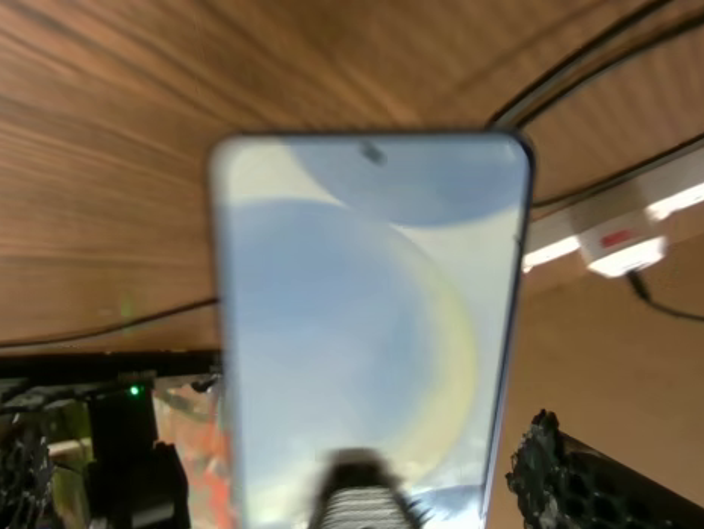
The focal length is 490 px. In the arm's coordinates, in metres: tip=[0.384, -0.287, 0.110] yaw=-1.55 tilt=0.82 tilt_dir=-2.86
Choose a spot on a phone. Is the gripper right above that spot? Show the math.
Phone: at (370, 229)
Where the gripper would land: (230, 216)
Offset right in the picture ≈ 0.031 m
Offset up in the picture ≈ -0.005 m
Picture right, in the arm's axes = (cos(yaw), sin(yaw)) = (cos(-1.55), sin(-1.55)) = (0.021, -1.000)
Picture up, in the arm's axes = (-sin(yaw), cos(yaw)) = (1.000, 0.021)
Move = offset right · picture right + offset up · picture up = 0.031 · (0.021, -1.000) + (-0.005) · (1.000, 0.021) = (-0.004, -0.031) m
New position = tip + move = (0.384, -0.287) + (-0.004, -0.031) = (0.380, -0.318) m
Length of the move = √((-0.004)² + (-0.031)²) = 0.031 m
Lined up (within 0.02 m)? 0.031 ≥ 0.02, so no
